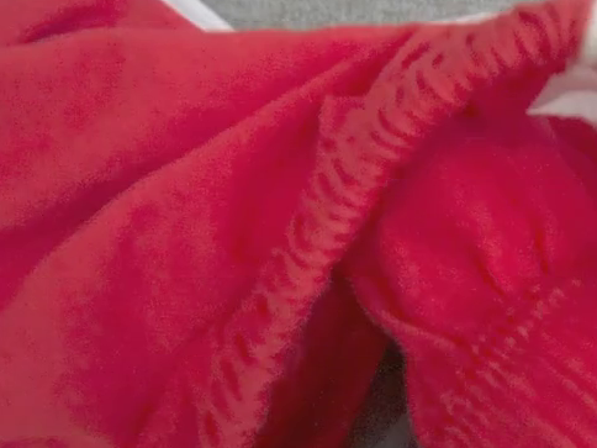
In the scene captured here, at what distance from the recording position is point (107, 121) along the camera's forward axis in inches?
4.30

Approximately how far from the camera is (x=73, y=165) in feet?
0.363

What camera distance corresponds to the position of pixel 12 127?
0.358 ft

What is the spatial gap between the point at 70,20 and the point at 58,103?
0.017 meters

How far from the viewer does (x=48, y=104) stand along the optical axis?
109 mm

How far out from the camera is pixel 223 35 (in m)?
0.108

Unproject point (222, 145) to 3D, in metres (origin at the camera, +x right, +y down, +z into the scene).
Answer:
(-0.011, -0.013, 0.103)

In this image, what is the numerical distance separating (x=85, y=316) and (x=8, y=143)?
0.099 feet

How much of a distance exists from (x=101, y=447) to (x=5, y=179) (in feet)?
0.155

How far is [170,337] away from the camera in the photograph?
0.109 m

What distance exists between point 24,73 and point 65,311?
38 mm

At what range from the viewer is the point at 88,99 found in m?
0.109

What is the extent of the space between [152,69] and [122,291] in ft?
0.119

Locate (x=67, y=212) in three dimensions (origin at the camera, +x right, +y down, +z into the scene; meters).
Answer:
(-0.038, -0.002, 0.114)

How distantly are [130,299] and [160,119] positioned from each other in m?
0.030

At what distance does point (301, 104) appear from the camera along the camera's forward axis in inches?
3.98

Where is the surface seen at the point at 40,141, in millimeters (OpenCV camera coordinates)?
(-40, -13, 110)

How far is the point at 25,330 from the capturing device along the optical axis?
110 mm
